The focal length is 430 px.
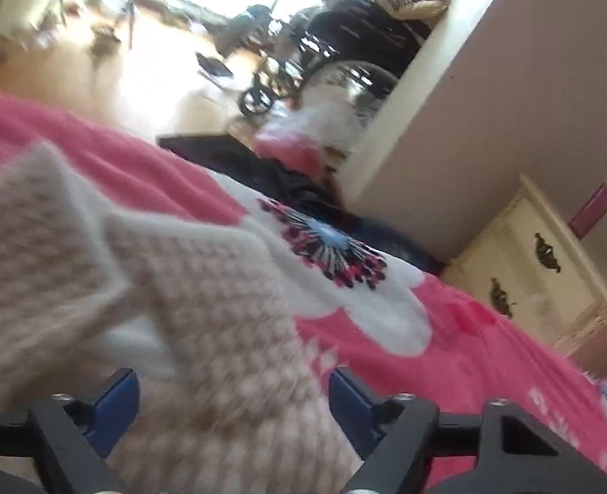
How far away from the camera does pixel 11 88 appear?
3.917ft

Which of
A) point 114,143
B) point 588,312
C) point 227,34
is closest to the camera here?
point 114,143

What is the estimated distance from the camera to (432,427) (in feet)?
0.277

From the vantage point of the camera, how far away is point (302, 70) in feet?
5.603

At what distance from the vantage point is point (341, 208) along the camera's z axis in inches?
59.24

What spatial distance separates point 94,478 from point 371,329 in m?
0.288

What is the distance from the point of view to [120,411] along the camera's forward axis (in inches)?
4.10

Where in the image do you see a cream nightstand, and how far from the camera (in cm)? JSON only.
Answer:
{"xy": [543, 269], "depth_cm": 104.5}

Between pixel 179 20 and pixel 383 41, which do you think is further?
pixel 179 20

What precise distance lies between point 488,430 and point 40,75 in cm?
176.7

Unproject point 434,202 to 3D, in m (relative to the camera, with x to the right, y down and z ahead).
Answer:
(0.438, -0.150, 1.398)

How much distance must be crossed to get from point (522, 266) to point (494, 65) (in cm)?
59.8

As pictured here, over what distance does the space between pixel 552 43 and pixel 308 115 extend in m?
0.925

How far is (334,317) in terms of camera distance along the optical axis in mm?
312

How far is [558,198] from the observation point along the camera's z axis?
1314 millimetres

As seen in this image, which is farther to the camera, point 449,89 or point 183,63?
point 183,63

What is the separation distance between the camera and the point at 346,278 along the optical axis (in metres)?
0.348

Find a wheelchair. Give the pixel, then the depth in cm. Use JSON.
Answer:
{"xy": [333, 59], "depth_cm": 162.1}

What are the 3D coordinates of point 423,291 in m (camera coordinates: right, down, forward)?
(0.120, 0.042, 0.419)
